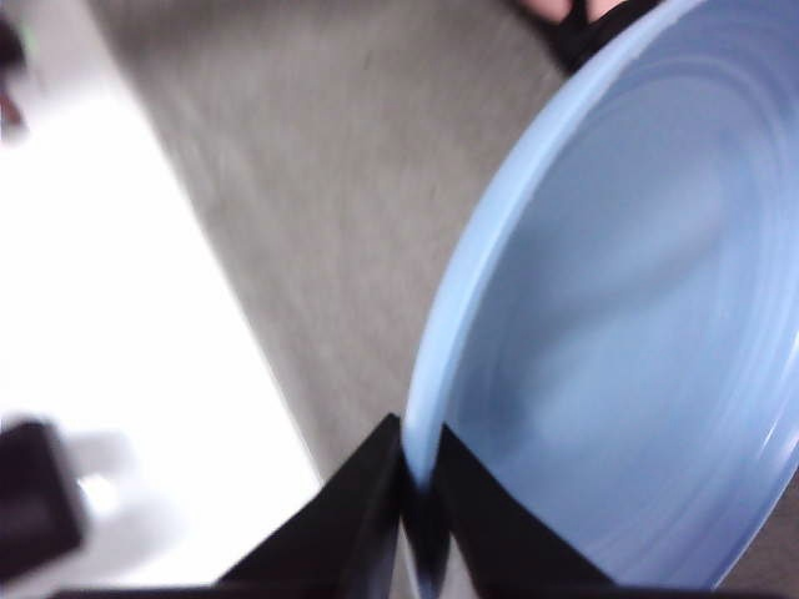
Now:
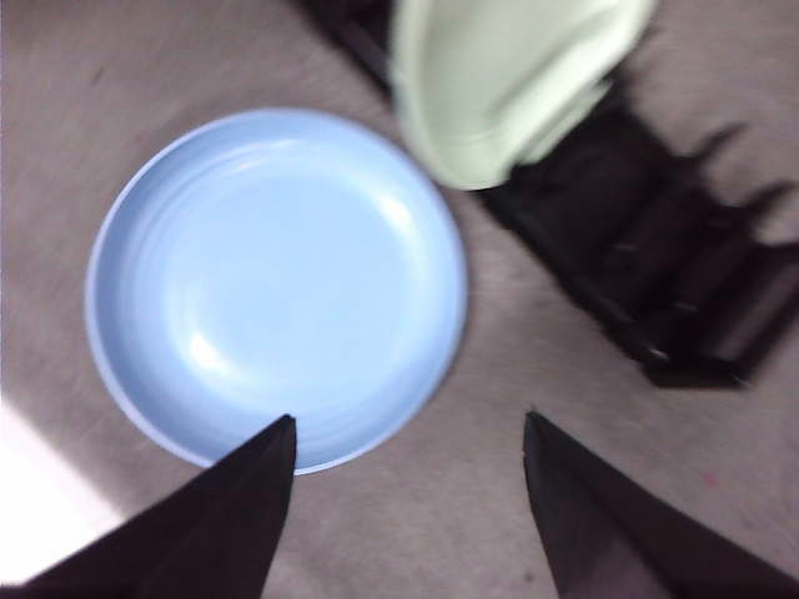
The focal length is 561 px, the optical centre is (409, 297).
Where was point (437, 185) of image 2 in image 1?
hidden
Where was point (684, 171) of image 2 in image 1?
out of view
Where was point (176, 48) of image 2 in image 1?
[441, 50]
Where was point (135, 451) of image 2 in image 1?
[316, 360]
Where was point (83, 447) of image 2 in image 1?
[275, 343]
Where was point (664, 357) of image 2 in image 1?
out of view
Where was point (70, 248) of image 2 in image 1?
[314, 184]
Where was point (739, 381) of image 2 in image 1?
out of view
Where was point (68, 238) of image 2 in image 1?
[314, 176]
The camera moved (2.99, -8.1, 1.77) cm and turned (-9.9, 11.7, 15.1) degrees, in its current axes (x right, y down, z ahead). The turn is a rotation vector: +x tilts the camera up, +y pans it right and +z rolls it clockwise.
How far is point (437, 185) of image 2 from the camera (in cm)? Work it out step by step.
Same point in image 1: hidden, so can't triangulate
Estimated depth ≈ 35.8 cm
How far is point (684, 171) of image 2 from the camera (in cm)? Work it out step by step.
Same point in image 1: out of view, so can't triangulate
Estimated depth ≈ 35.6 cm
